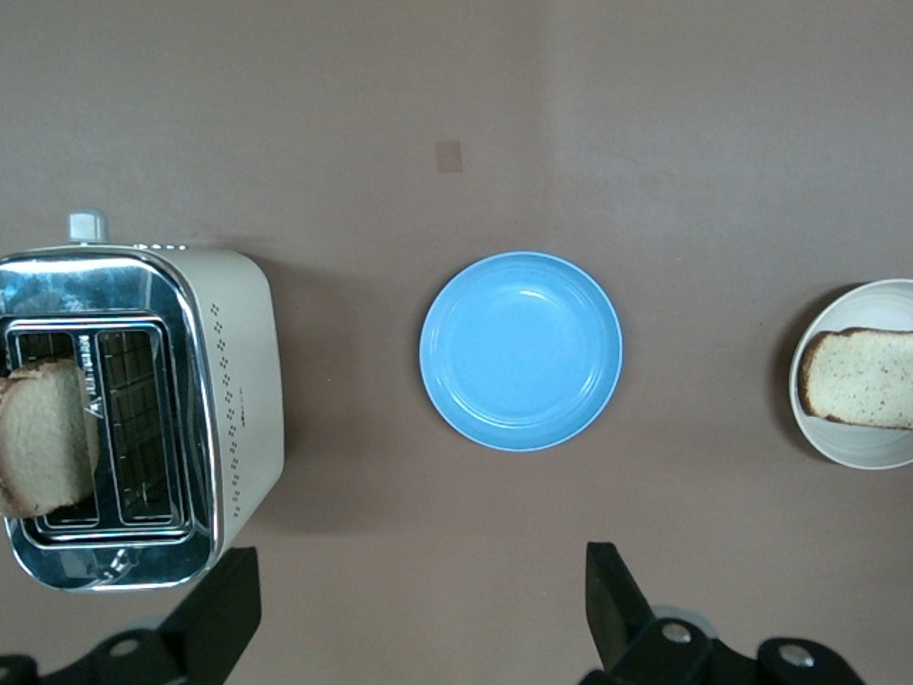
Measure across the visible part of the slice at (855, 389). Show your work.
True size ≈ 10.0 cm
Edge pixels: (855, 328), (855, 424)
Size in the image = 424 − 328 = 96 px
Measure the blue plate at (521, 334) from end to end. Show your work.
True size ≈ 19.8 cm
Edge pixels: (420, 351), (621, 351)
Size in the image = 621 − 420 = 201 px
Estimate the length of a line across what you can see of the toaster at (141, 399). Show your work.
True size ≈ 24.7 cm
Edge pixels: (137, 245), (148, 586)
Size in the image = √((148 − 137)² + (586 − 245)²) = 341 px
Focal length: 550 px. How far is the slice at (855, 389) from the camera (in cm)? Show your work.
Depth = focal length × true size ÷ size in the image = 550 × 10.0 ÷ 96 = 57.3 cm
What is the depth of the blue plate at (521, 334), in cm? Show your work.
Depth = focal length × true size ÷ size in the image = 550 × 19.8 ÷ 201 = 54.2 cm
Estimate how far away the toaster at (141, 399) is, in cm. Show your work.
Depth = focal length × true size ÷ size in the image = 550 × 24.7 ÷ 341 = 39.8 cm
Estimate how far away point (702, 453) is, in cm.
58.8
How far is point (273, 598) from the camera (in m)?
0.602
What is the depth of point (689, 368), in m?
0.572
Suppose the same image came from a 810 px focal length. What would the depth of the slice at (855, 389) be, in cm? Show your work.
Depth = focal length × true size ÷ size in the image = 810 × 10.0 ÷ 96 = 84.4 cm
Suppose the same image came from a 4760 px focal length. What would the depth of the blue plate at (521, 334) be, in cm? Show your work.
Depth = focal length × true size ÷ size in the image = 4760 × 19.8 ÷ 201 = 468.9 cm
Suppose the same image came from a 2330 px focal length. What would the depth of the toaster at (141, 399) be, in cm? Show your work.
Depth = focal length × true size ÷ size in the image = 2330 × 24.7 ÷ 341 = 168.8 cm
